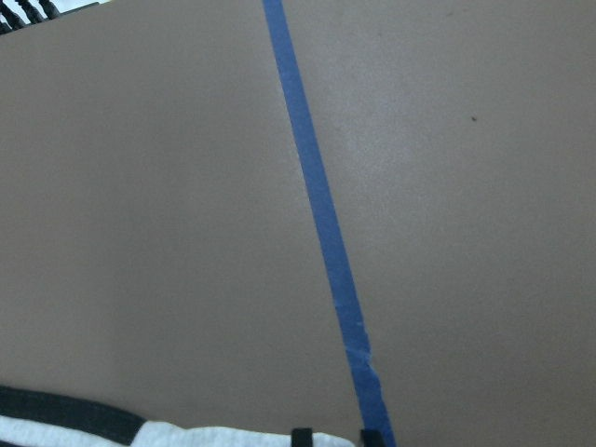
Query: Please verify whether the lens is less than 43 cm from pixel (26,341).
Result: Yes.
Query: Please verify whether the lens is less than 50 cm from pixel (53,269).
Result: Yes.
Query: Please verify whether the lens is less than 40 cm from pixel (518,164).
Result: Yes.
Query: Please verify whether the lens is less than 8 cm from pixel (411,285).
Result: No.
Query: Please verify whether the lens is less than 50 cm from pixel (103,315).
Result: Yes.
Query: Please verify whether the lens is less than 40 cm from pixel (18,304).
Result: Yes.
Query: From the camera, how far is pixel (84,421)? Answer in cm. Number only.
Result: 17.9
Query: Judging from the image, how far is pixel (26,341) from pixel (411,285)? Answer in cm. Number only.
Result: 17.4
